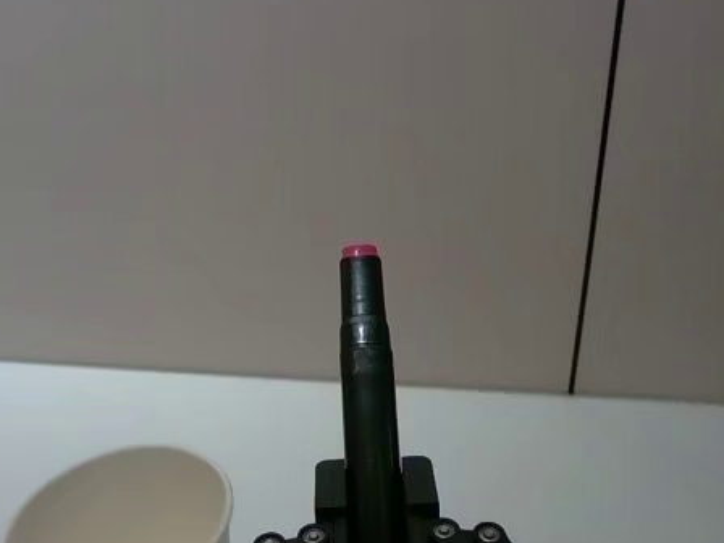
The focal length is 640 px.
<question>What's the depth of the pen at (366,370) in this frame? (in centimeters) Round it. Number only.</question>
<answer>17</answer>
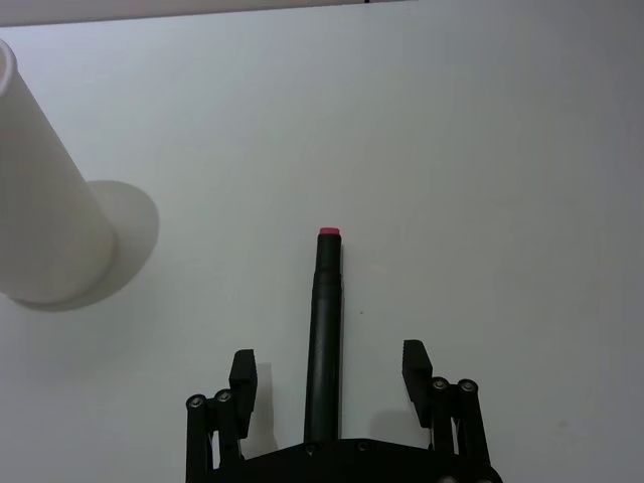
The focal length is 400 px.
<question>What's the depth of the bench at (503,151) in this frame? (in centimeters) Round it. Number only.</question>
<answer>30</answer>
